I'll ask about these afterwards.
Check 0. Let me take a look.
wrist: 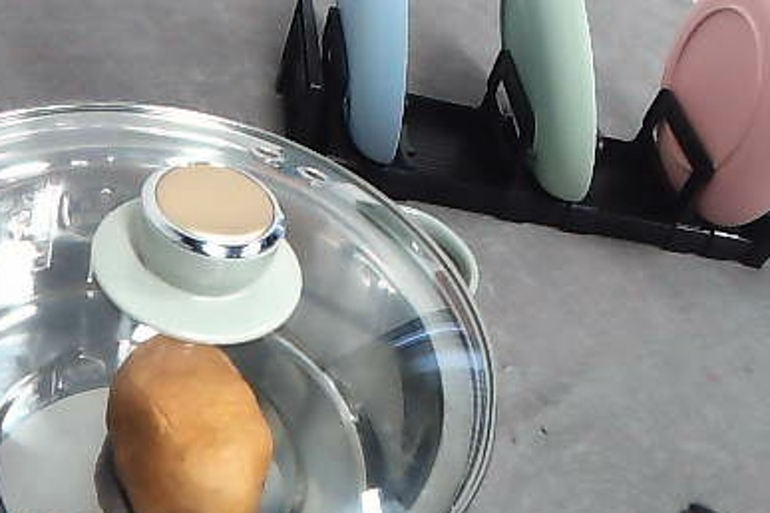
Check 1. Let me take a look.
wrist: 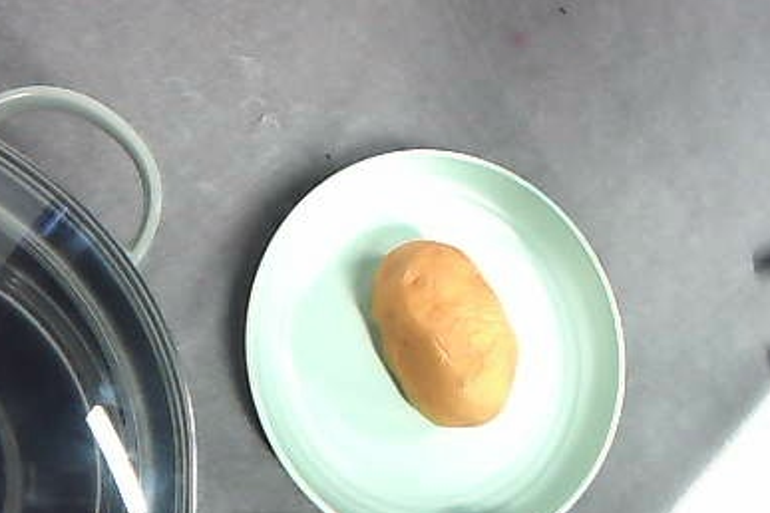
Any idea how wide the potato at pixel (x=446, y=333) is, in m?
0.064 meters
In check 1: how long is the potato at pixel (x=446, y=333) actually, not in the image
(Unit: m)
0.094 meters
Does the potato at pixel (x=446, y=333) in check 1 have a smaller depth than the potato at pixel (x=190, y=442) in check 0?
no
